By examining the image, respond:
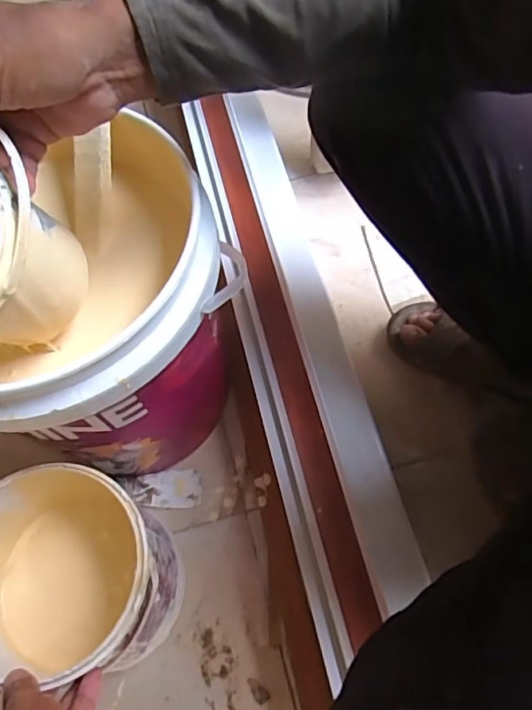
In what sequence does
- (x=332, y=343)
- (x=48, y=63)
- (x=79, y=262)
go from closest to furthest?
(x=48, y=63), (x=79, y=262), (x=332, y=343)

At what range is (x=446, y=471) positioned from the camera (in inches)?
24.58

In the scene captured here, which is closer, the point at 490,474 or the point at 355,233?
the point at 490,474

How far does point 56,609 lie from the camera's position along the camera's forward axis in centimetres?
51.7

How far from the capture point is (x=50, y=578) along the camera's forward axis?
53.3 centimetres

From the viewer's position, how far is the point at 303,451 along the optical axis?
0.579 m

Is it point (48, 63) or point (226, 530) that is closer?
point (48, 63)

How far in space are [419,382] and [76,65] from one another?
53.6cm

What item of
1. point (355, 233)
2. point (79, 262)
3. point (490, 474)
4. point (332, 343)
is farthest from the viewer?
point (355, 233)

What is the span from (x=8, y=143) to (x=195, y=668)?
0.532 meters

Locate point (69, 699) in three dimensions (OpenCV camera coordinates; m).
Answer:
(-0.154, 0.272, 0.411)

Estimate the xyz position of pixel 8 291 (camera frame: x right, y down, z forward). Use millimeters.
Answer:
(-153, -38, 313)

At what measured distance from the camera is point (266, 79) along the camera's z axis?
356 millimetres

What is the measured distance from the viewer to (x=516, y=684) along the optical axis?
28.8cm

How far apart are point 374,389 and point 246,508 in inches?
8.89

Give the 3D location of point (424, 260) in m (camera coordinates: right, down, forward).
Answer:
(0.160, -0.095, 0.526)

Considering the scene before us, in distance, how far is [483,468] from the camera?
2.017ft

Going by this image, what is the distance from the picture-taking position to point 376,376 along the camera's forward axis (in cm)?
69.8

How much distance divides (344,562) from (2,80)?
488 mm

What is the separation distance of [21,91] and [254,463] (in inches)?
18.19

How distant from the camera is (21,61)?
279mm

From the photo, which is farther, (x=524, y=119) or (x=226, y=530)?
(x=226, y=530)

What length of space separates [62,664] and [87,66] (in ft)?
1.636
